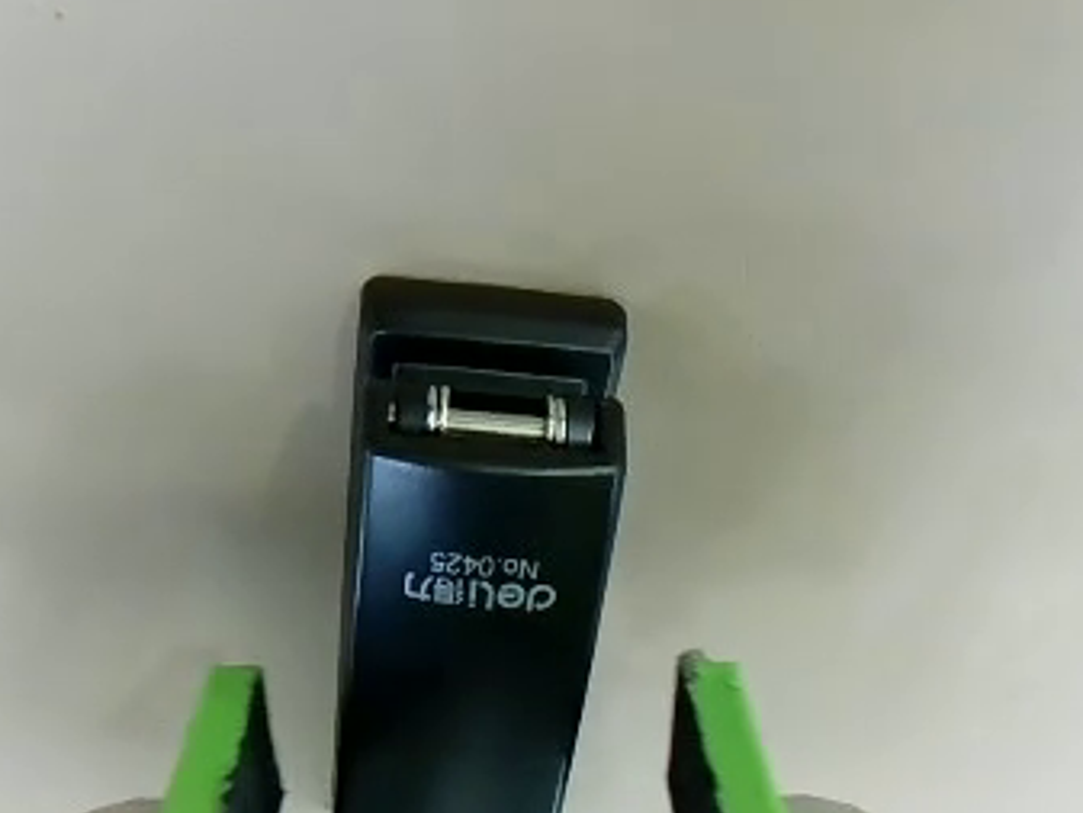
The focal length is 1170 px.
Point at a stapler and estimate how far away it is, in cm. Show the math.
Pixel: (467, 563)
Edges: (338, 671), (585, 687)
Span in the image = sqrt((585 - 338)^2 + (687 - 671)^2) = 248 px
Real span: about 2.8 cm
Distance = focal length * real span / span in the image = 1170 * 2.8 / 248 = 13.2 cm
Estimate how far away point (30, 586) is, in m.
0.184
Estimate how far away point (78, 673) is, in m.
0.195
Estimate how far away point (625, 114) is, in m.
0.131
